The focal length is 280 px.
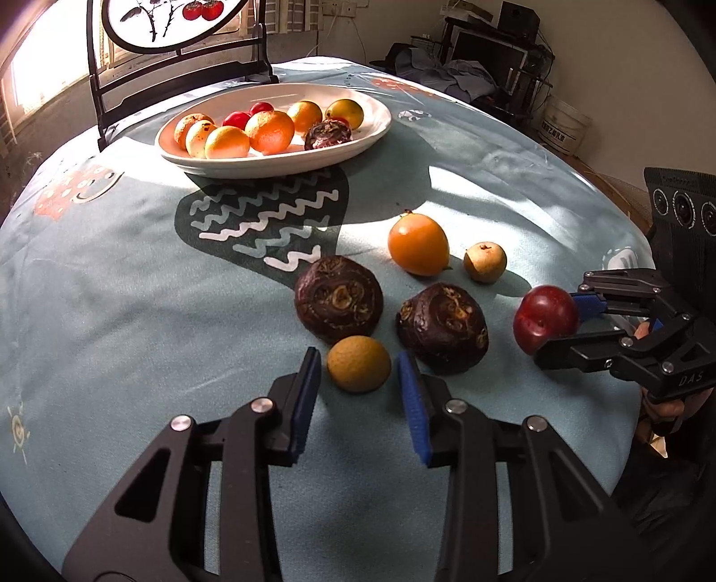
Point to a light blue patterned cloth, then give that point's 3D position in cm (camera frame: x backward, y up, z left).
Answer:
[134,291], at (-13.6, -0.4, 14.5)

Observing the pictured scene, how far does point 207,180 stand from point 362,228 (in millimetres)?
149

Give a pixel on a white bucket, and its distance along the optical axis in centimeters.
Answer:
[561,125], 87.1 centimeters

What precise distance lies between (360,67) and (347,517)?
76.6cm

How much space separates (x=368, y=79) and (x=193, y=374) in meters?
0.571

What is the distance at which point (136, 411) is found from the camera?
0.317 feet

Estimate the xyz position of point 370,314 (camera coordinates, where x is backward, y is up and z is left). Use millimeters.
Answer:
(-130, -13, -6)

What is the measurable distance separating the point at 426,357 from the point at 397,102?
39.4 centimetres

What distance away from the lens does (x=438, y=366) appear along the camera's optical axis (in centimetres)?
12.4

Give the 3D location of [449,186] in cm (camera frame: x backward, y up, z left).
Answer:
(-23.2, 9.2, -8.4)

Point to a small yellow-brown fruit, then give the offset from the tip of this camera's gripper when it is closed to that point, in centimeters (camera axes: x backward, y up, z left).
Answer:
(359, 364), offset (1.8, 0.2, -0.1)

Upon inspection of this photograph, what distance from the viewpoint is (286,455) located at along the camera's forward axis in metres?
0.065

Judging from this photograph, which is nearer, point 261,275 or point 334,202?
point 261,275

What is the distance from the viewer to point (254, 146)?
0.692ft

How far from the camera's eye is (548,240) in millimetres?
204

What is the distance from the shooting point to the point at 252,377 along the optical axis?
0.396ft

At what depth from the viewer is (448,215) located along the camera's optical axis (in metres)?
0.207

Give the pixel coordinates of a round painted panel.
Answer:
[178, 27]

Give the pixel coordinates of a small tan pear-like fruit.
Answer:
[485, 262]

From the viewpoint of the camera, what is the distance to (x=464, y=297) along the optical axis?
0.438 feet

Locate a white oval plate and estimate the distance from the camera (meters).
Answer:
(358, 148), 0.204 meters

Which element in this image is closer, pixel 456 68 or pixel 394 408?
pixel 394 408
